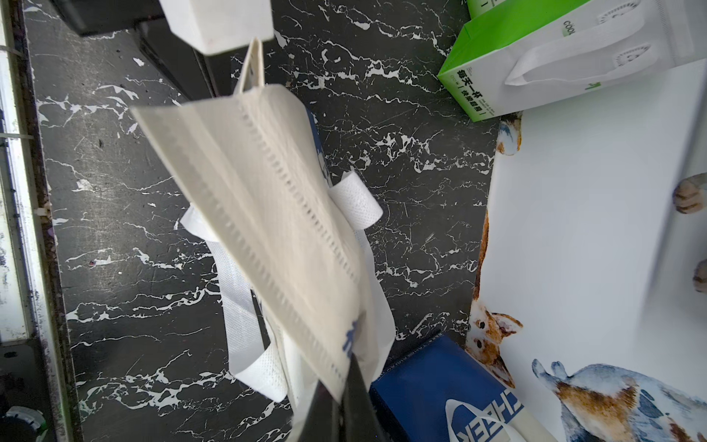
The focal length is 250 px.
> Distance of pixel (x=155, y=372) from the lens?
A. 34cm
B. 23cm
A. 34cm
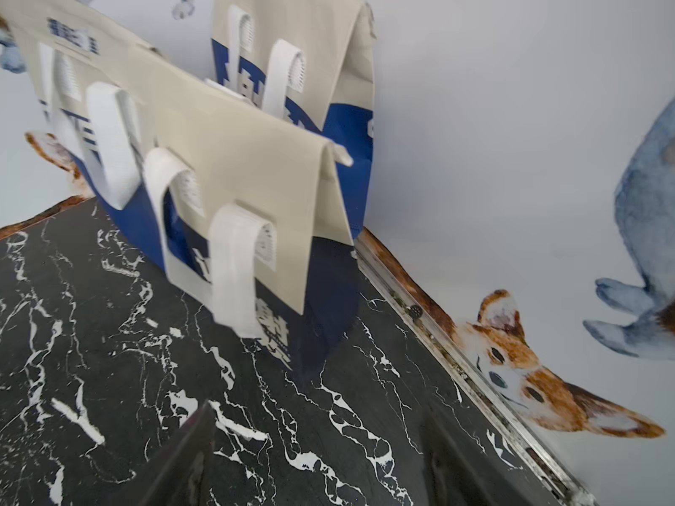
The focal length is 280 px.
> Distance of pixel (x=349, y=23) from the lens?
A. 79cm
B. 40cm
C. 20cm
C. 20cm
